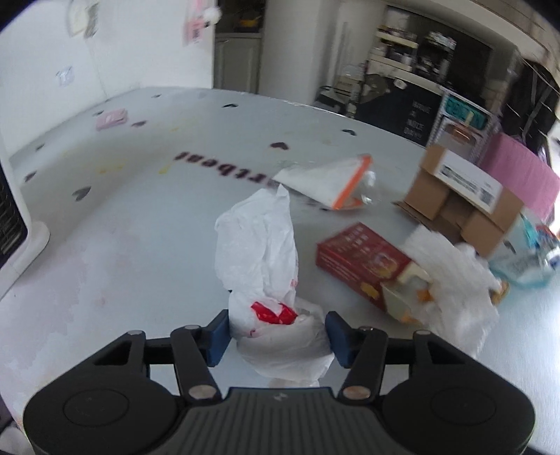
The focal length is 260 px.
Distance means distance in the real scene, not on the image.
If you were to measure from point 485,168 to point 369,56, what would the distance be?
3.831ft

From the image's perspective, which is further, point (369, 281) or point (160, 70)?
point (160, 70)

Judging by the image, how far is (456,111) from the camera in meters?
1.326

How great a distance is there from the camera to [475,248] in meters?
0.227

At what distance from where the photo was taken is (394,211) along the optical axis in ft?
0.943

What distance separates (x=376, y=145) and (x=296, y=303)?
0.403 meters

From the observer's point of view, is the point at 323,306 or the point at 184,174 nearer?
the point at 323,306

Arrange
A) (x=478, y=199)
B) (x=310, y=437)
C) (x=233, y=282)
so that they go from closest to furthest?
(x=310, y=437)
(x=233, y=282)
(x=478, y=199)

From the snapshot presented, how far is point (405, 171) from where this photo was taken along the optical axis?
36.9cm

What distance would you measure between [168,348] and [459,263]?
21.3 centimetres

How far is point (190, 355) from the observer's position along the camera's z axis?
0.081 m

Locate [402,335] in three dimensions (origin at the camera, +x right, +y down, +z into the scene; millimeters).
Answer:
(93, 62, 178)

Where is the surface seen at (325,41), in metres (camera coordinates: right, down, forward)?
(0.359, -1.723, 1.560)

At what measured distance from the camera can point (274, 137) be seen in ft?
1.268

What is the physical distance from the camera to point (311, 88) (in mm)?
1820

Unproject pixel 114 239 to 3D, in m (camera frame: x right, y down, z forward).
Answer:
(-0.158, -0.015, 0.212)

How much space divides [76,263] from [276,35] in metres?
2.141

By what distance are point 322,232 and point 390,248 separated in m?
0.066

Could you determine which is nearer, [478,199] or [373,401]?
[373,401]

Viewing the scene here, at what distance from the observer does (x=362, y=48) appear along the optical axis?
5.453ft

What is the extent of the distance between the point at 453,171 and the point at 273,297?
23.5cm

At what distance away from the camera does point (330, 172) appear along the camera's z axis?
0.834 ft

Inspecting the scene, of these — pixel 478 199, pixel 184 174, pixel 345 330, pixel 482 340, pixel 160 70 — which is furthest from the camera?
pixel 160 70
